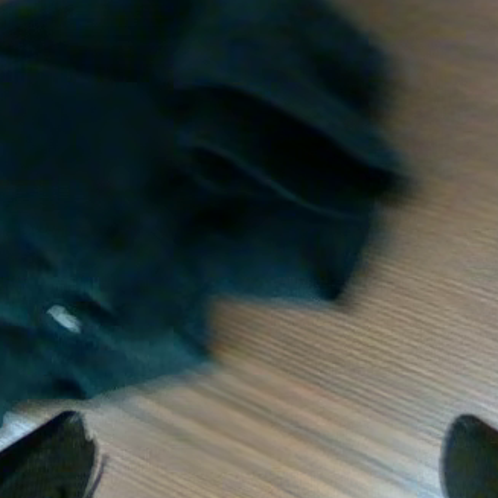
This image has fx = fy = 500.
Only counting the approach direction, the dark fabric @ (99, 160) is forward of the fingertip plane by 10 centimeters.
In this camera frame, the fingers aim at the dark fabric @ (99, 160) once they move up.
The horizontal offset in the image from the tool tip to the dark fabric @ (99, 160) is 6 centimeters left.
